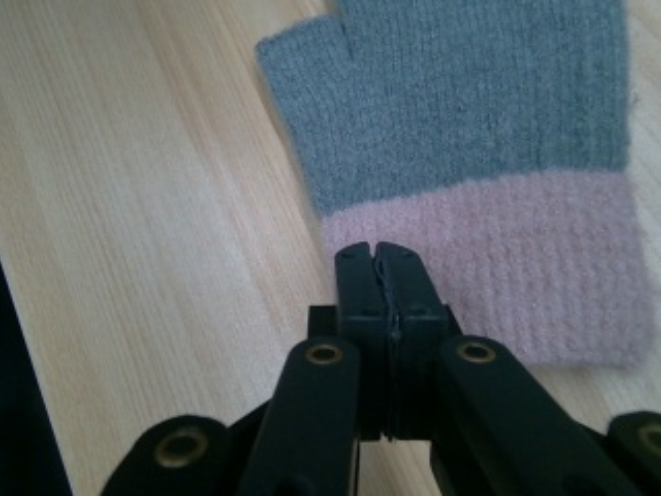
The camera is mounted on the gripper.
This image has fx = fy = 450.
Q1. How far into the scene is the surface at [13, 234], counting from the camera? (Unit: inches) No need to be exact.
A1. about 6 inches

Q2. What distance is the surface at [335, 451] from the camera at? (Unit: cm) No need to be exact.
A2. about 5 centimeters

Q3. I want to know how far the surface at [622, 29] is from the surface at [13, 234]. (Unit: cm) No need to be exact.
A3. about 21 centimeters

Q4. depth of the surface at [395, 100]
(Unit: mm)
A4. about 136 millimeters

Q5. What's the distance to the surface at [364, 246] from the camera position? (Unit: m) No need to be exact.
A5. about 0.10 meters

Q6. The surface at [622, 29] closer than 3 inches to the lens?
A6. no

